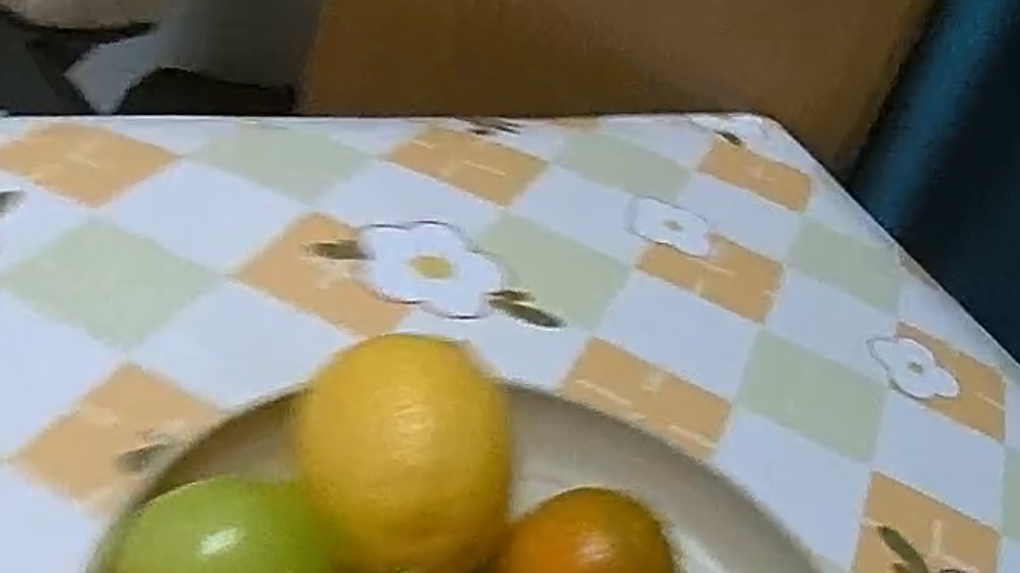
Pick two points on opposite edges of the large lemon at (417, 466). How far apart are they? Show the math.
Actual span ≈ 5.9 cm
Edge pixels: (356, 346), (472, 572)
Span in pixels = sqrt((472 - 356)^2 + (572 - 346)^2) = 254 px
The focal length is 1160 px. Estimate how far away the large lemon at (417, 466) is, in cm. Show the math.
Depth = focal length * actual span / span in pixels = 1160 * 5.9 / 254 = 26.9 cm
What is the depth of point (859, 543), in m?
0.343
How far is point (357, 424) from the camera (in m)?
0.260
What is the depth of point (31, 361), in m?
0.323
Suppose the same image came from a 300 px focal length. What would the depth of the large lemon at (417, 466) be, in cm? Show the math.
Depth = focal length * actual span / span in pixels = 300 * 5.9 / 254 = 7.0 cm
